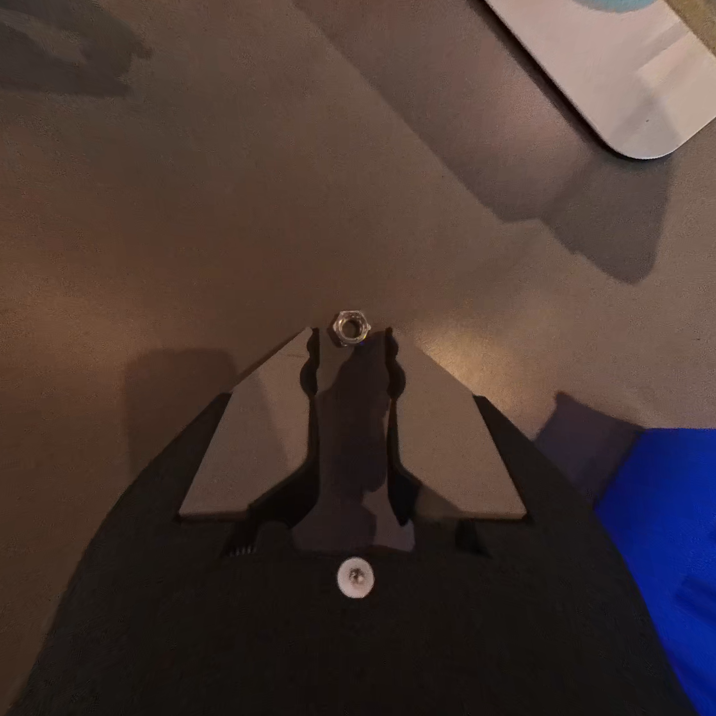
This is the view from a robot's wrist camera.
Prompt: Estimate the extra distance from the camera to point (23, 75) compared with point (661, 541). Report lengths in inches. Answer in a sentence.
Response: In this image, point (23, 75) is behind point (661, 541) by roughly 1.5in.

